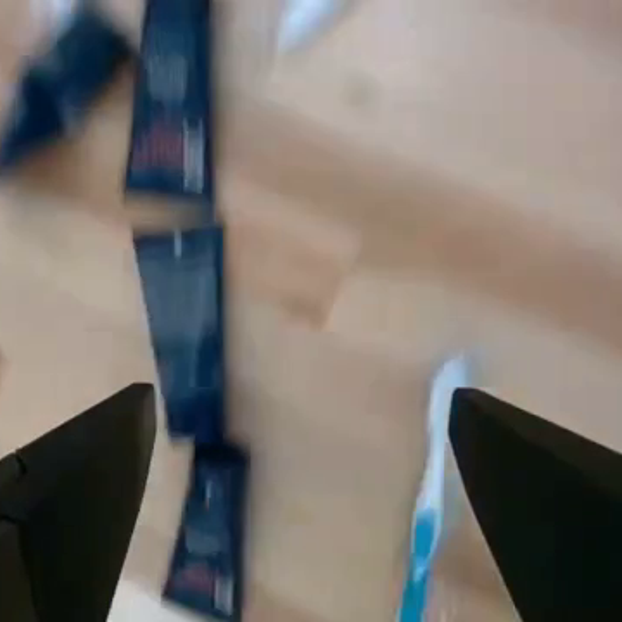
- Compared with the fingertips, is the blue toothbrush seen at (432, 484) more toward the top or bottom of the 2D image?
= bottom
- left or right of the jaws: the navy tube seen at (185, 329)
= left
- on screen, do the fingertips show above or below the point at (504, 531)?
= above
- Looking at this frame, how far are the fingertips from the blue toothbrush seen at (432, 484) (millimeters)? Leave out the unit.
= 175
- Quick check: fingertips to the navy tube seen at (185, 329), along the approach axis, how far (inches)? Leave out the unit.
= 5.7
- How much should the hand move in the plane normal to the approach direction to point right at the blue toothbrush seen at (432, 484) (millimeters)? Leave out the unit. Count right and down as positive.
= [73, 108]
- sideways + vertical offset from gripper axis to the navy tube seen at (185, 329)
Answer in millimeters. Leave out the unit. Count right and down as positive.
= [-41, 42]
